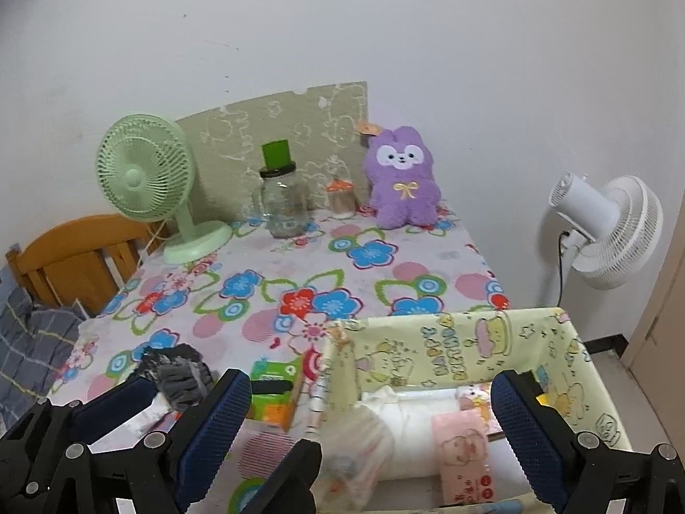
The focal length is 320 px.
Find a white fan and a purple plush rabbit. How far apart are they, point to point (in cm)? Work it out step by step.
White fan: at (618, 221), depth ≈ 52.1 cm
Purple plush rabbit: at (405, 193), depth ≈ 56.3 cm
Difference across the image ≈ 47.0 cm
Depth difference = 56.3 - 52.1 = 4.2 cm
Straight-line distance = √(difference across the image² + depth difference²) = √(47.0² + 4.2²) = 47.2 cm
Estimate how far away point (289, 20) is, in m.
0.469
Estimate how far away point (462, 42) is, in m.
0.507
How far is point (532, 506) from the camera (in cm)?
11.5
